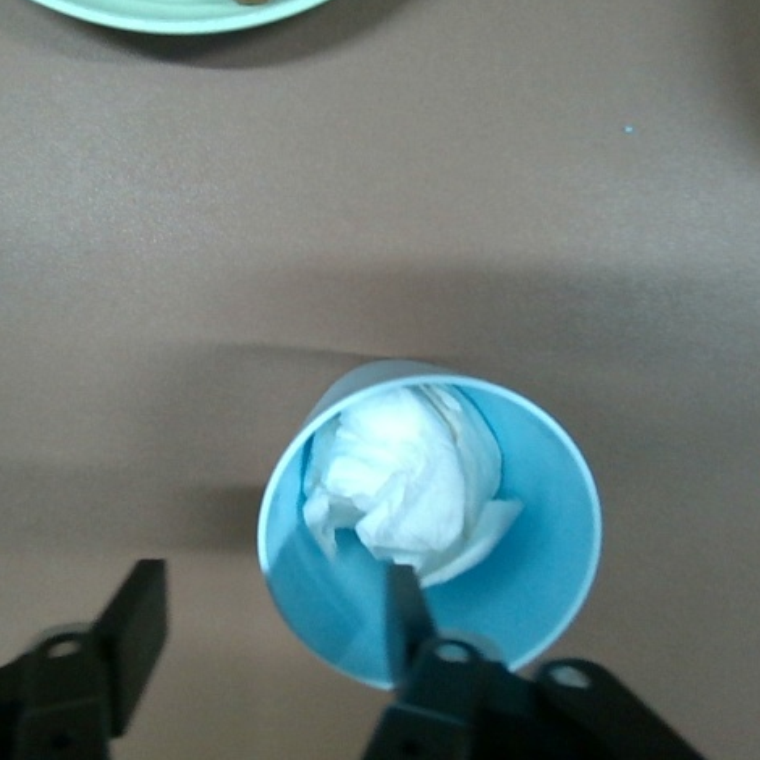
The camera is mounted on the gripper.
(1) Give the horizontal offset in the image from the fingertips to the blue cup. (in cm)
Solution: right: 6.2
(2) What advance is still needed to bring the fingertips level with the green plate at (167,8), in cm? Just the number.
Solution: 3.2
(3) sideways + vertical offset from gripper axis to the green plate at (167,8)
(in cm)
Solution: left: 3.2 / up: 16.8
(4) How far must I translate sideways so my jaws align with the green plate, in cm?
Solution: left: 3.2
